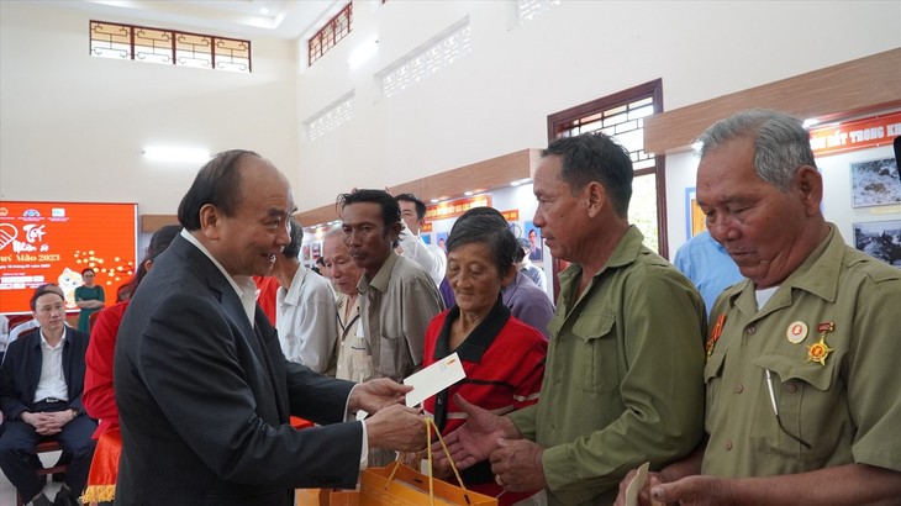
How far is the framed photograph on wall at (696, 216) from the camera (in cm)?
437.9
